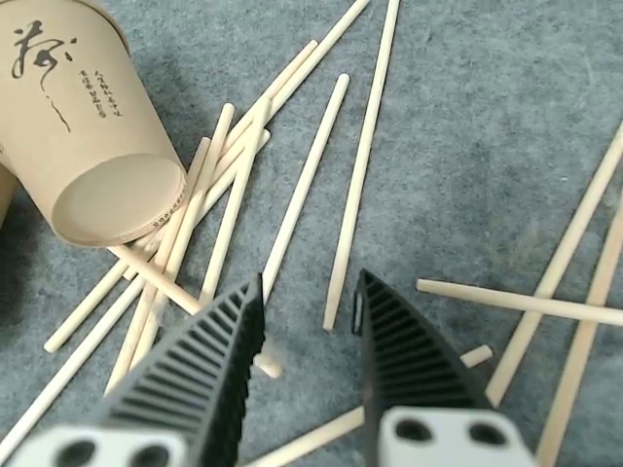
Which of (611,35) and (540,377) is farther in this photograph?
(611,35)

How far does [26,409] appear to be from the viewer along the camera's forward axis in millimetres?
179

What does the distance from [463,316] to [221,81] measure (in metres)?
0.166

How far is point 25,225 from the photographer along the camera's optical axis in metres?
0.213

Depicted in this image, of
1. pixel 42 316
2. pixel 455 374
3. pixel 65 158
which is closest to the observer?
pixel 455 374

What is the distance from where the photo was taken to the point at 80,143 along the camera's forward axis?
0.151 m

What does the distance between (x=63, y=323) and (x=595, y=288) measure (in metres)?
0.214

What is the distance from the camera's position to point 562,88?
0.205 metres

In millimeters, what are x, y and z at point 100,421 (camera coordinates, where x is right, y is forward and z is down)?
(-38, 80, 34)

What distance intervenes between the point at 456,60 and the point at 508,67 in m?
0.025

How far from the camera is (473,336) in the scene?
16.8 centimetres

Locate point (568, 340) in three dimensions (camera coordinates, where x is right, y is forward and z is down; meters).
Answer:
(0.095, 0.163, 0.039)

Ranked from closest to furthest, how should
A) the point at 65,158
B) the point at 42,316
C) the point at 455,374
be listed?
the point at 455,374 → the point at 65,158 → the point at 42,316

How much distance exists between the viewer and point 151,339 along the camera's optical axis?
0.179 meters

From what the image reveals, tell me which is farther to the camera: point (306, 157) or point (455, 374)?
point (306, 157)

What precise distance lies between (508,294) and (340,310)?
64 millimetres

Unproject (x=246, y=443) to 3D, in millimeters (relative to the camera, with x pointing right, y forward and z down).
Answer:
(-23, 163, 77)

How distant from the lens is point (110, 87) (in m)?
0.165

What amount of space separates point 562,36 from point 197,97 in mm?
185

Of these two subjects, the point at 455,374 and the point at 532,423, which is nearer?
the point at 455,374

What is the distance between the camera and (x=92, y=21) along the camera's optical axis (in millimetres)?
180

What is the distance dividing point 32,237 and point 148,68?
0.352 ft

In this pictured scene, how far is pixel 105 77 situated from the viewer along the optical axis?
0.548 ft
